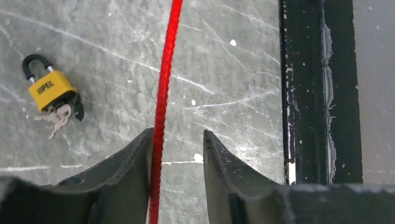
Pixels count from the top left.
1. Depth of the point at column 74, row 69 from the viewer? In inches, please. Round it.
14
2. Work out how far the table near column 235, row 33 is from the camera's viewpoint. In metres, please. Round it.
0.38
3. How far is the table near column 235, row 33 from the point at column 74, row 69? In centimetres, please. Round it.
24
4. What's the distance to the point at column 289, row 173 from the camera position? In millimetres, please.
386
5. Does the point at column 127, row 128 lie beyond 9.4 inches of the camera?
Yes.
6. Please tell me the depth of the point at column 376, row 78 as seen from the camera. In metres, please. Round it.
0.41
